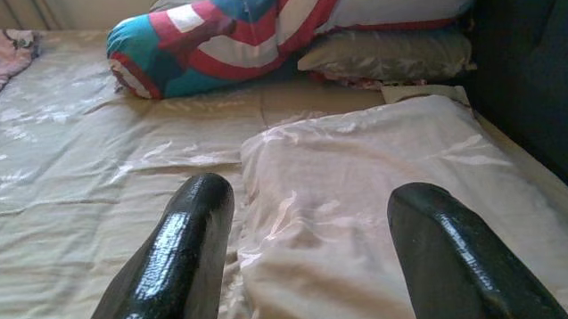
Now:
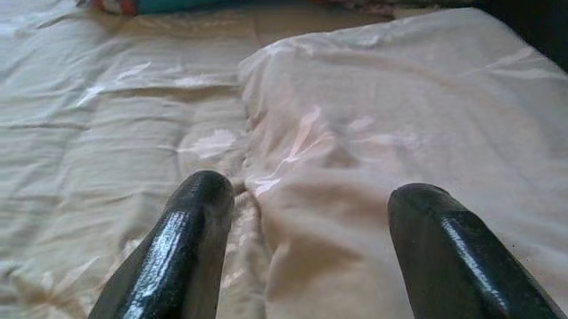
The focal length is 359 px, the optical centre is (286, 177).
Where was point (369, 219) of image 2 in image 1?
[319, 292]
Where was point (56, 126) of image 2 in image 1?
[93, 201]
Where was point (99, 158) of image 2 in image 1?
[125, 229]
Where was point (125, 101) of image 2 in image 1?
[148, 178]
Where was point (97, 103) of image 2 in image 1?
[126, 180]
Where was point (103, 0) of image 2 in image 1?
[136, 89]
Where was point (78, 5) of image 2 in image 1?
[117, 92]
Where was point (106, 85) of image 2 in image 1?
[134, 164]
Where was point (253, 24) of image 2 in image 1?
[260, 104]
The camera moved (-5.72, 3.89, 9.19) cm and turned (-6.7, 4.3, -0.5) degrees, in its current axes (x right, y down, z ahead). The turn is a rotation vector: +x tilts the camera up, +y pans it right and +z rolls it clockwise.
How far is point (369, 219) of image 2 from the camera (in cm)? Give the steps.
Same point in image 1: (319, 292)
Lens distortion: small
Corrected for the turn = (319, 292) rotated by (6.7, -4.3, 0.5) degrees = (291, 247)
Disparity in x = 291 - 369 = -78 px
Pixels from centre = 291 - 286 = 5 px
Depth = (focal length * move right - pixels from centre * move ahead) / disparity = (359 * (-5.72) - 5 * 9.19) / (-78) = (-2053.48 - 45.95) / (-78) = -2099.43 / (-78) = 26.9 cm
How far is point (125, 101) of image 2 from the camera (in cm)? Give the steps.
Same point in image 1: (148, 178)
Lens distortion: small
Corrected for the turn = (148, 178) rotated by (6.7, -4.3, 0.5) degrees = (115, 134)
Disparity in y = 134 - 101 = 33 px
Pixels from centre = 134 - 177 = -43 px
Depth = (focal length * move down - pixels from centre * move ahead) / disparity = (359 * 3.89 - (-43) * 9.19) / 33 = (1396.51 - (-395.17)) / 33 = 1791.68 / 33 = 54.3 cm
